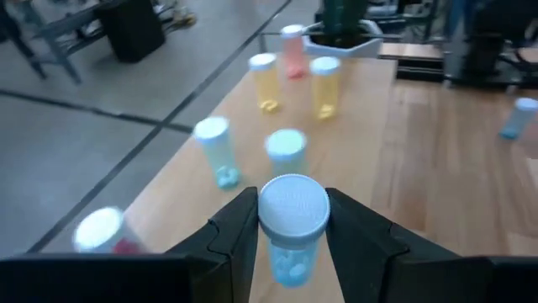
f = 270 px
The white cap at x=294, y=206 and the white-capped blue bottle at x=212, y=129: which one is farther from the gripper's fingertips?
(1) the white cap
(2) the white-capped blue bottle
2
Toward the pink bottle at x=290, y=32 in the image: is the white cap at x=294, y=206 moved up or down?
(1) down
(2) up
2
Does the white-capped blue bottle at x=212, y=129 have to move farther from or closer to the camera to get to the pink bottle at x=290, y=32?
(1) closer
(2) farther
2
